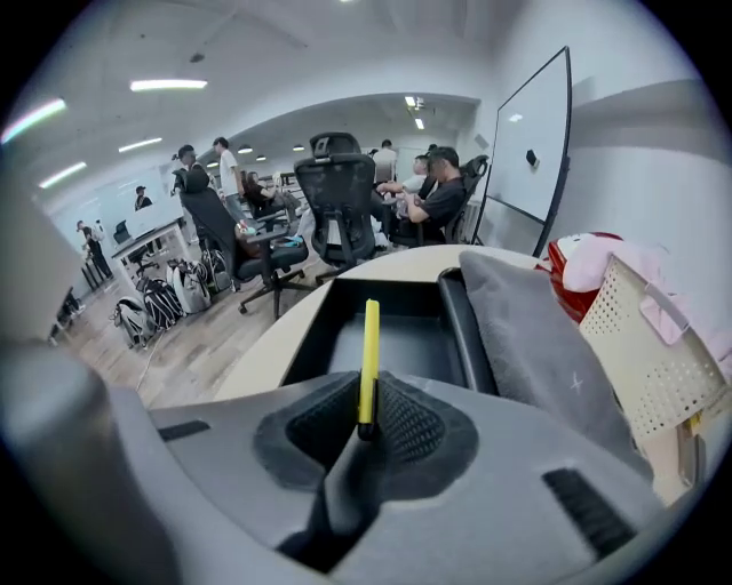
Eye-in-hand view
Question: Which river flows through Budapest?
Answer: The Danube.

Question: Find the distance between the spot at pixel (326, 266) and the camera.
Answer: 1808 mm

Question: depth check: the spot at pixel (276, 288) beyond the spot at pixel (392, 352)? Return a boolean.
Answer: true

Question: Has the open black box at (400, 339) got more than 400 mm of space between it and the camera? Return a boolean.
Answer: false

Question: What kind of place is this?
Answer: It looks like a busy open office or workroom with white walls and a wood-look floor.

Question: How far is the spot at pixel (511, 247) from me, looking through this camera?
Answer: 1287 mm

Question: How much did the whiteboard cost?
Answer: The photo can't show that.

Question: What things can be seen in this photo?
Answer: There are office chairs, people, backpacks, a whiteboard, an open black box, a grey cloth, a perforated basket and a yellow stick-like object.

